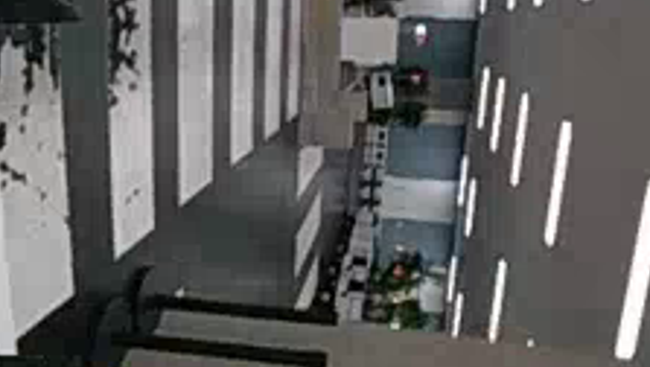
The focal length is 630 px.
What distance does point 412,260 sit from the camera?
1093.8 cm

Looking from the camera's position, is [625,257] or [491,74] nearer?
[625,257]

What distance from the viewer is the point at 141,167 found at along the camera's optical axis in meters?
2.709

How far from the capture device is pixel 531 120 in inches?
312.96

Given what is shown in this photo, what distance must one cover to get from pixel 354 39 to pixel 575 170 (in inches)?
150.16

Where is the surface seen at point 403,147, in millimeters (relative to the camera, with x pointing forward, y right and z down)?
(15204, 1873, -869)

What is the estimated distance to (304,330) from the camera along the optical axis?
10.101 ft

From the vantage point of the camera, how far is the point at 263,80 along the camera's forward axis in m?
4.811

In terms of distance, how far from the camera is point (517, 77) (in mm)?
9136

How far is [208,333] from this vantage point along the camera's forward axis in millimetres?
3112

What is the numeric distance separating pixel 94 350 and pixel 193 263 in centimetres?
120.9

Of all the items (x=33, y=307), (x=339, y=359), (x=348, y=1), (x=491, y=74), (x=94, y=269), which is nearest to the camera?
(x=33, y=307)

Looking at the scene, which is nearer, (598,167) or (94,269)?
(94,269)

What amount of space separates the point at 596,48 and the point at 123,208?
4472 millimetres

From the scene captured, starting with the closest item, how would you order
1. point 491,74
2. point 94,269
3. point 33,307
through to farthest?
1. point 33,307
2. point 94,269
3. point 491,74

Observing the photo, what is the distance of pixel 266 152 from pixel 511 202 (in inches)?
182.60

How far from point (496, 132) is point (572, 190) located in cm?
484.6

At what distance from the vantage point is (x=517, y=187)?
27.396 feet

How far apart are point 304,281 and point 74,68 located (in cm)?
624.4

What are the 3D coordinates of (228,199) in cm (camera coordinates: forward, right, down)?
(417.5, -63.7, 10.7)

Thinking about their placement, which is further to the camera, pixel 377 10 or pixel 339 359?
pixel 377 10

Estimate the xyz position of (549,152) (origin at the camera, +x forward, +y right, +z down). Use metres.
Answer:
(6.881, 2.416, -0.329)

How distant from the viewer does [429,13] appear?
14.545 metres
